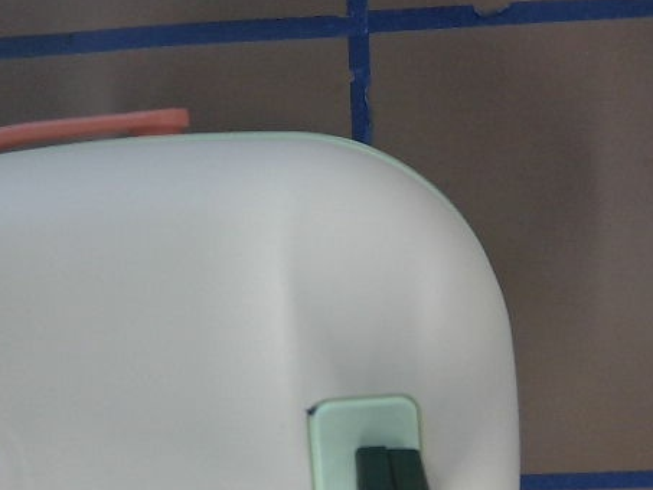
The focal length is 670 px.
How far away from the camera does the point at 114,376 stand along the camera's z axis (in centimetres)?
17.5

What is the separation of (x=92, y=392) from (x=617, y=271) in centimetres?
25.7

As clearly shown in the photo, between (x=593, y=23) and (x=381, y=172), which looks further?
(x=593, y=23)

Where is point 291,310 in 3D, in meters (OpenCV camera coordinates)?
(-0.009, 0.017, 0.169)

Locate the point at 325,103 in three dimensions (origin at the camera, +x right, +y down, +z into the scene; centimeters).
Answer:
(-0.1, -6.8, 32.1)

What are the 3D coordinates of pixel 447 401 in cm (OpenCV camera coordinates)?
(3.1, 4.0, 16.9)

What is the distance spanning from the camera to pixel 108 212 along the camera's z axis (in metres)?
0.174

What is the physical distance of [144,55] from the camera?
322 millimetres

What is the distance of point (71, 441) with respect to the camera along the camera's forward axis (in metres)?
0.178

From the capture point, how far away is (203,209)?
171mm

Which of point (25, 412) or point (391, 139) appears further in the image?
point (391, 139)

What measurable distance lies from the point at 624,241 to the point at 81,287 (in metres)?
0.259

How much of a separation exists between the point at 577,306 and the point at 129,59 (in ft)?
0.827

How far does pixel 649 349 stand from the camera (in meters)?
0.335

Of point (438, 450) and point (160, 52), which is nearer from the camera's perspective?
point (438, 450)

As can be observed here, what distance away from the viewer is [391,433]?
163mm

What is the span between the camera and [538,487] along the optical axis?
1.157 feet

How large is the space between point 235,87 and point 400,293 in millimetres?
188

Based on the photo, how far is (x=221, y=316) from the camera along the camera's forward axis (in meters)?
0.171

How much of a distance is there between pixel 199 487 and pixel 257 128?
192 millimetres
